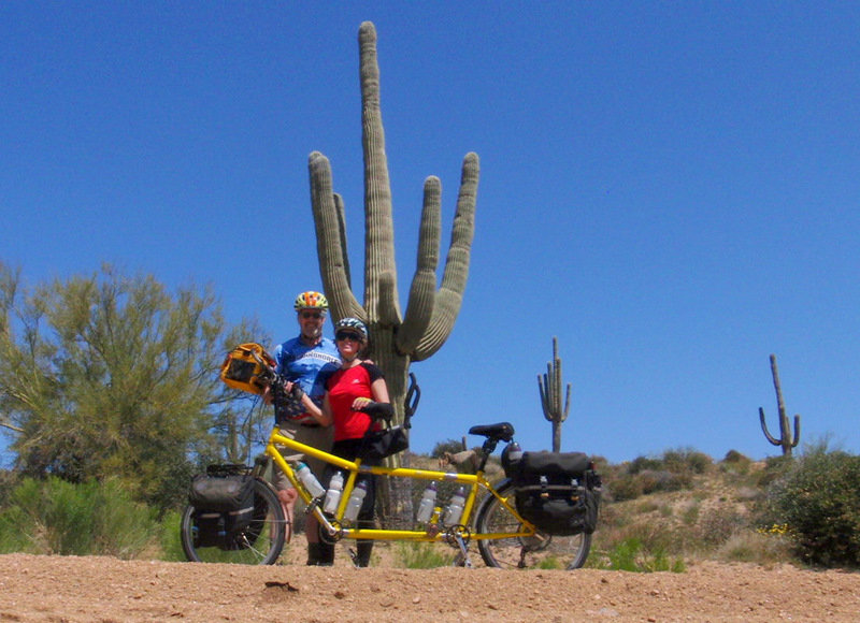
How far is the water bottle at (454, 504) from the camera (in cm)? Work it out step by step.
Endpoints: (462, 486), (448, 527)
Actual size ≈ 28.4 cm
Size in the image = sqrt((462 - 448)^2 + (527 - 486)^2) = 43 px
Focal length ≈ 940 px
Distance from the camera = focal length * actual size / size in the image = 940 * 28.4 / 43 = 620.8 cm
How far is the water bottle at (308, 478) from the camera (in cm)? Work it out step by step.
Endpoints: (296, 463), (322, 497)
Actual size ≈ 27.8 cm
Size in the image = sqrt((322 - 296)^2 + (497 - 463)^2) = 43 px
Distance from the camera = focal length * actual size / size in the image = 940 * 27.8 / 43 = 607.7 cm
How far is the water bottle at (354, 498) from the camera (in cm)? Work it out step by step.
Endpoints: (363, 480), (348, 522)
Actual size ≈ 29.2 cm
Size in the image = sqrt((363 - 348)^2 + (522 - 480)^2) = 45 px
Distance from the camera = focal length * actual size / size in the image = 940 * 29.2 / 45 = 610.0 cm
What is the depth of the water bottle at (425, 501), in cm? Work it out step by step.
Endpoints: (434, 482), (421, 524)
Actual size ≈ 29.5 cm
Size in the image = sqrt((434 - 421)^2 + (524 - 482)^2) = 44 px
Distance from the camera = focal length * actual size / size in the image = 940 * 29.5 / 44 = 630.2 cm
